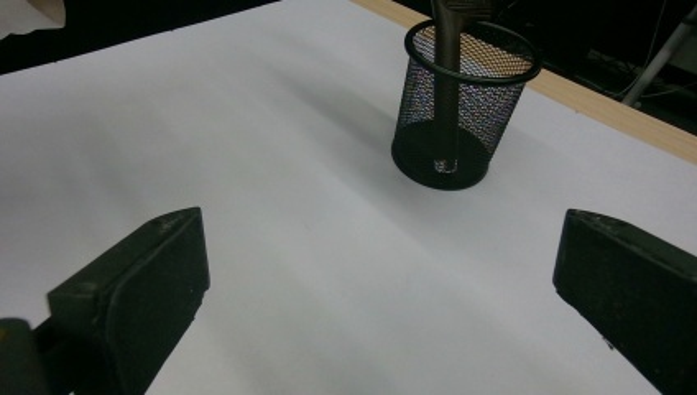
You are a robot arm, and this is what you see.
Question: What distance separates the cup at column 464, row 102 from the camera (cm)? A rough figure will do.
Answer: 22

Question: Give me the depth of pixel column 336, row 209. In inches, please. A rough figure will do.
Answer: 10

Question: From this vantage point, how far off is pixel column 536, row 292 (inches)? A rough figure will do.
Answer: 9

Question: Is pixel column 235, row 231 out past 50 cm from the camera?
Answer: No.

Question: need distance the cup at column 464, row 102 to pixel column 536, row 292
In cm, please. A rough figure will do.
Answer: 13

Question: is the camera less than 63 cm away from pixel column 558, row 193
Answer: Yes.

